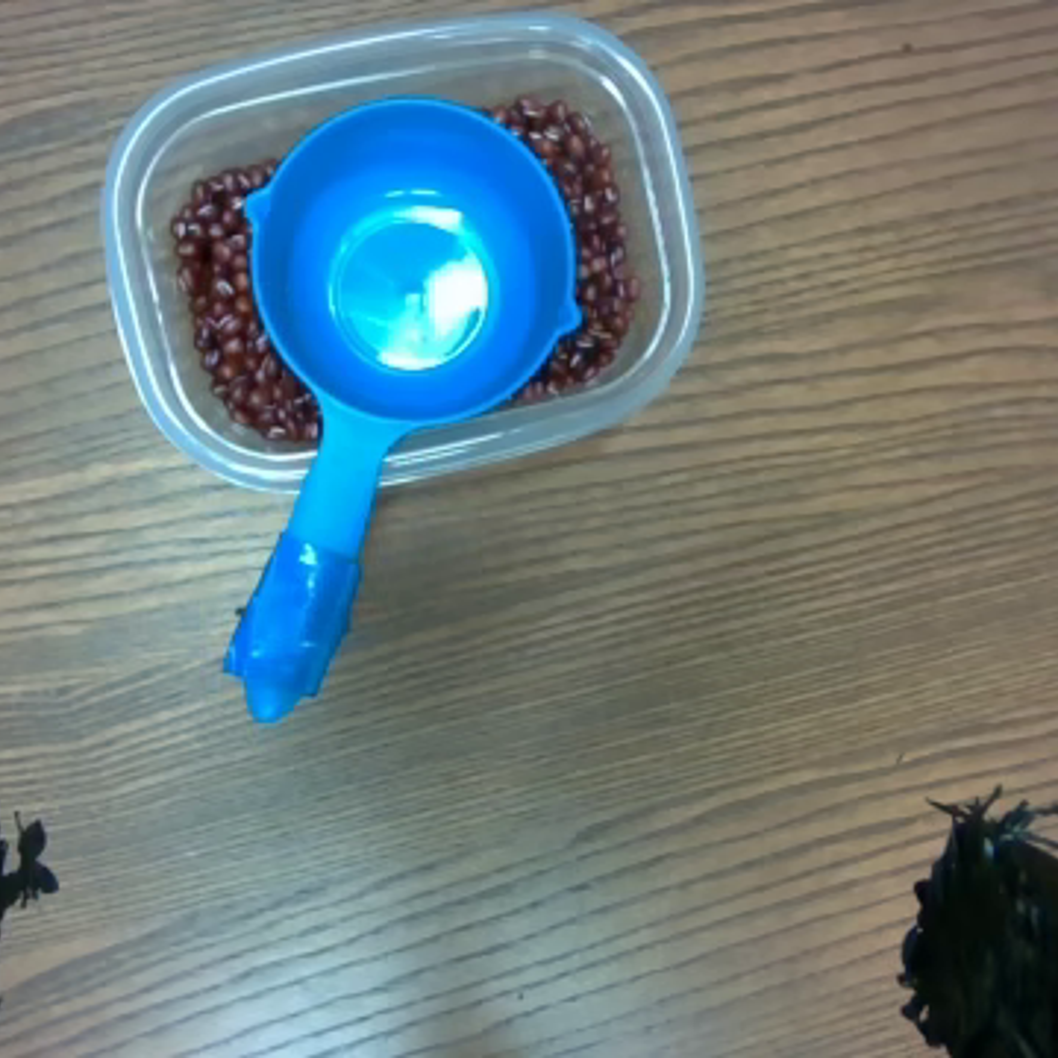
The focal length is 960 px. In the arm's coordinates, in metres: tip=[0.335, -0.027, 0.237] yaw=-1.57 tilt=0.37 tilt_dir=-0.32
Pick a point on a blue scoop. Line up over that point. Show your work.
Blue scoop: pixel (395, 295)
Spot straight below the gripper: (394, 566)
Error right in the image ~ -0.001 m
Error up in the image ~ 0.089 m
Image right, in the arm's axes = (cos(yaw), sin(yaw)) = (cos(-1.57), sin(-1.57)) = (0.001, -1.000)
Image up, in the arm's axes = (-sin(yaw), cos(yaw)) = (1.000, 0.001)
Move = error right * image right + error up * image up = -0.001 * (0.001, -1.000) + 0.089 * (1.000, 0.001) = (0.089, 0.001) m
Target = tip + move = (0.335, -0.027) + (0.089, 0.001) = (0.424, -0.026) m
Distance to move = sqrt(0.089**2 + 0.001**2) = 0.089 m
Lined up to begin with (within 0.02 m)? 0.089 >= 0.02, so no
